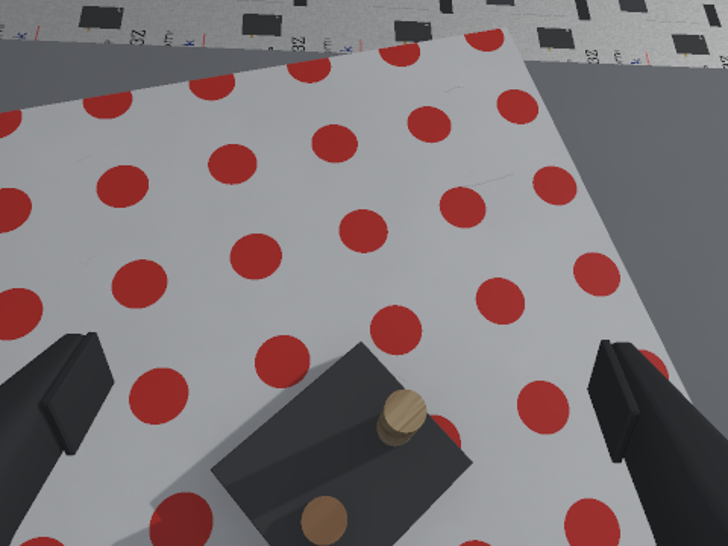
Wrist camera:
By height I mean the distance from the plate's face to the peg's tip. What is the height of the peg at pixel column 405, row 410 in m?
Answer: 0.035
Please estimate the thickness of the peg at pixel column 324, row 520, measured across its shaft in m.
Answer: 0.016
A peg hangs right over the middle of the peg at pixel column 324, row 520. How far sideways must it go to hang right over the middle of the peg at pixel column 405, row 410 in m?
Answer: 0.042
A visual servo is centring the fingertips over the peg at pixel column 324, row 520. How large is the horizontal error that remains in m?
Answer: 0.032
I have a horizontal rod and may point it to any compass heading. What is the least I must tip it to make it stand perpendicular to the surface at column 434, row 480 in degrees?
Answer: 90
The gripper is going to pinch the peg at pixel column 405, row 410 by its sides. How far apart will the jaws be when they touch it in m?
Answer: 0.014
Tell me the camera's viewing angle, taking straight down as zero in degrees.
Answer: 23
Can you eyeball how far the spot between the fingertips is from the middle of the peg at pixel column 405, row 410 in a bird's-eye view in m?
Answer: 0.020
